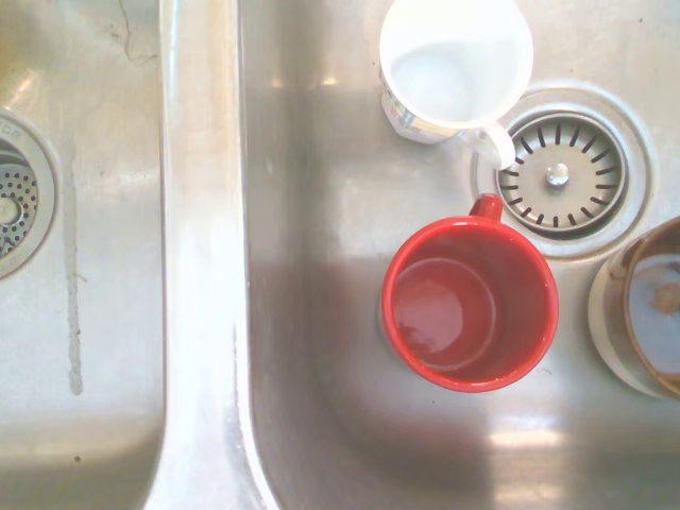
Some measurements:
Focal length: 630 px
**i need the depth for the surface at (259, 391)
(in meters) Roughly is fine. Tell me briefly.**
Looking through the camera, the surface at (259, 391) is about 0.23 m away.

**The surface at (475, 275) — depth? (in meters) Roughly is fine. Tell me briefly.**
From the viewpoint of this photo, the surface at (475, 275) is 0.41 m away.

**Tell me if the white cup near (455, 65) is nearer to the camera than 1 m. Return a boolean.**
True

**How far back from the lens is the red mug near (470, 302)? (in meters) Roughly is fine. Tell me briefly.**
From the viewpoint of this photo, the red mug near (470, 302) is 0.41 m away.

